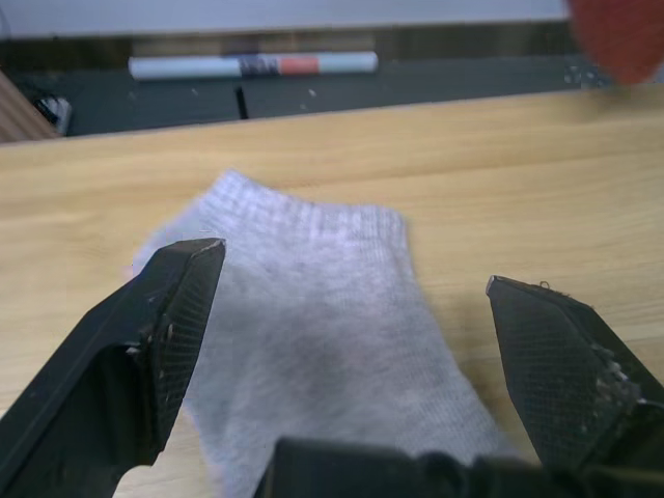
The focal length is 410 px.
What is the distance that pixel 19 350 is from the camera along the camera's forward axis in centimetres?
13.5

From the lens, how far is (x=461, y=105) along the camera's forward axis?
0.165 metres

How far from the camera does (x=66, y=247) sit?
0.502 ft

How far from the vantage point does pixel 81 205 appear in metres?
0.160

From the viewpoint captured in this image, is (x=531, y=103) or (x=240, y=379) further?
(x=531, y=103)

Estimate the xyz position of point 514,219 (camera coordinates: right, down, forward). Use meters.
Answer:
(0.065, -0.010, 0.142)

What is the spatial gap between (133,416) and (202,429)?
0.055 metres

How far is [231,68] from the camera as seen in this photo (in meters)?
0.972

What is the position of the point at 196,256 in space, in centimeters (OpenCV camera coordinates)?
(-2.5, 0.1, 8.1)

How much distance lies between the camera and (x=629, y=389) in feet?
0.198

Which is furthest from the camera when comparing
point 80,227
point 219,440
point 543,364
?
point 80,227

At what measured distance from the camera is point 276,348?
0.119 meters

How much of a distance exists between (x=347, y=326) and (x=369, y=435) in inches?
1.16

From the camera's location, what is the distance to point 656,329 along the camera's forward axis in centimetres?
12.1

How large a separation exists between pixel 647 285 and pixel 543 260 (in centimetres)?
3.4

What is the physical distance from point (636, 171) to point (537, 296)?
10.2cm

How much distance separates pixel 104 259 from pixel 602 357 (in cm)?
15.0

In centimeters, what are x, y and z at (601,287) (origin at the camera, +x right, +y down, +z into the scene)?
(8.8, 1.2, 12.9)

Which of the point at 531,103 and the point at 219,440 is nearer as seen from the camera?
the point at 219,440

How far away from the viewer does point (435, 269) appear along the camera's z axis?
0.132 metres

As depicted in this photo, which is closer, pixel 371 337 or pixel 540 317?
pixel 540 317

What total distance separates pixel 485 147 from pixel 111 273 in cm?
14.4

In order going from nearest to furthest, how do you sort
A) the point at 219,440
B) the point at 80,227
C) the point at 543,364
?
the point at 543,364 → the point at 219,440 → the point at 80,227
